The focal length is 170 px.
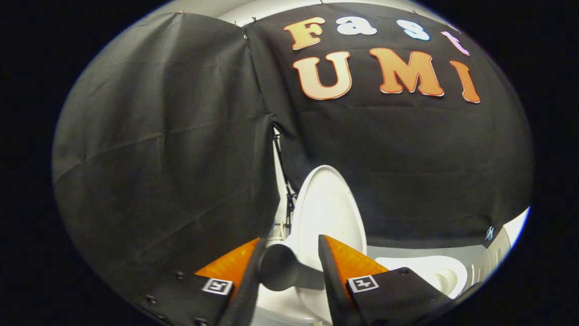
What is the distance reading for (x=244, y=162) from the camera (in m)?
0.807

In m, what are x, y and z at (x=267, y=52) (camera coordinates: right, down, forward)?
(-0.142, -0.783, 0.804)

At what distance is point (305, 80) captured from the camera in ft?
2.691

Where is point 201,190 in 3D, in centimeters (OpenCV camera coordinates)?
(-35.7, 12.1, 60.0)

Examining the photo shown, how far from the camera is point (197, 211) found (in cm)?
57.5

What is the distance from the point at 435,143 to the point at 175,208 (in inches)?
47.33

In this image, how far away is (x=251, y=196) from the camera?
2.753 ft

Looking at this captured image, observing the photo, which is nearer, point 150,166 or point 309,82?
point 150,166

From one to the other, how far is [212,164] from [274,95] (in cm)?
57.6

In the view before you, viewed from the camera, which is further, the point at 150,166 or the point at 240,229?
the point at 240,229

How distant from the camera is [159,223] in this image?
0.420 m

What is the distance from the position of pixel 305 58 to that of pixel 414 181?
979 mm

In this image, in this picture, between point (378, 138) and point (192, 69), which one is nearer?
point (192, 69)

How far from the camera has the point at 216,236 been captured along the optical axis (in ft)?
2.068

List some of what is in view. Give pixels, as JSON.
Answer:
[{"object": "toilet lid", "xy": [326, 211]}, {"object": "white toilet bowl", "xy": [433, 273]}]

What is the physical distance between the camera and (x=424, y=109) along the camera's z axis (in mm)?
570

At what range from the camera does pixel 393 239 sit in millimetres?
899

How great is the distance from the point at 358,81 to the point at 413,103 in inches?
11.91
